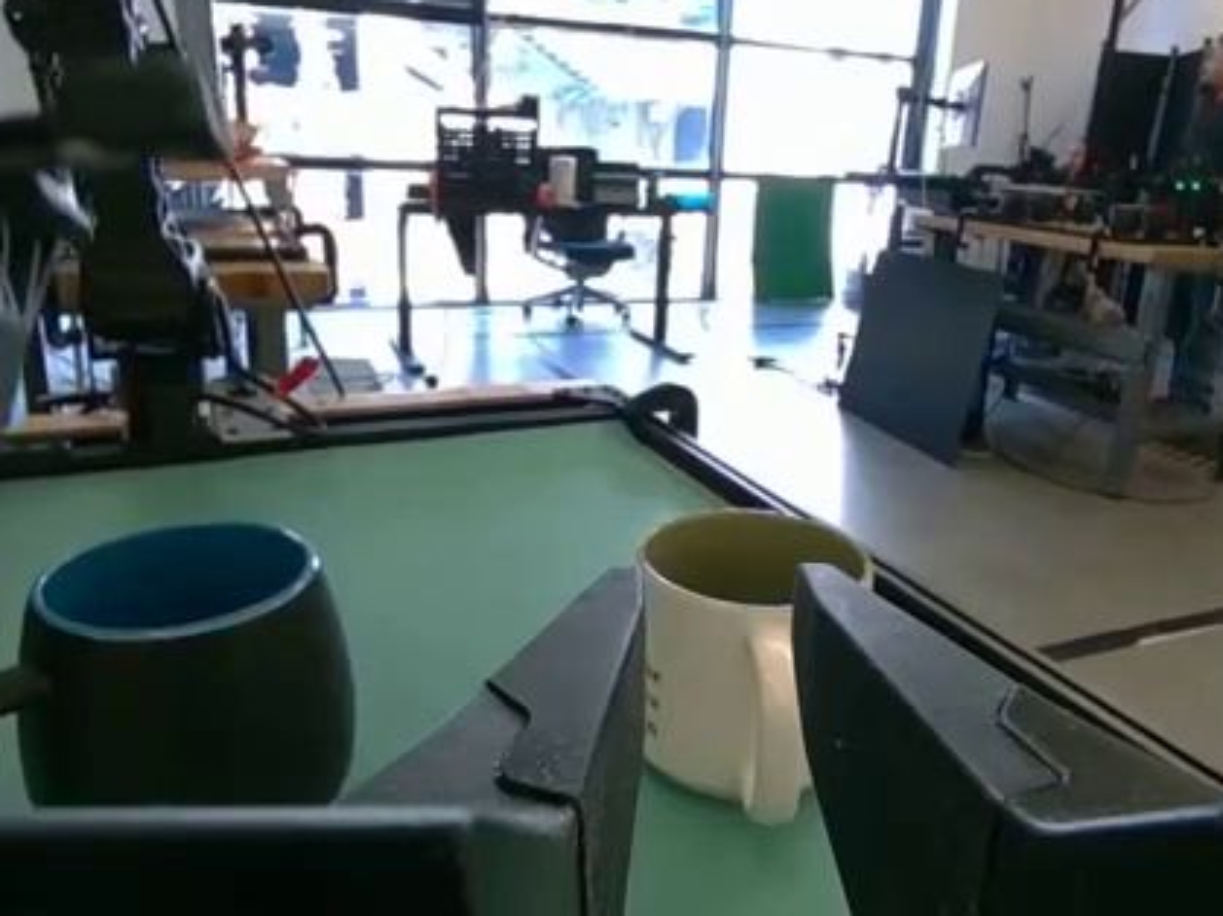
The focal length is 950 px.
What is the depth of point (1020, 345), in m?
3.55
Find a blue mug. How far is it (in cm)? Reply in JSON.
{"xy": [191, 698], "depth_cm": 26.1}
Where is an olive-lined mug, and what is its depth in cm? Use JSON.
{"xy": [742, 660], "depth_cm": 35.1}
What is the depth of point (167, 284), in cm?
63.2
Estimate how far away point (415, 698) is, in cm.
41.8
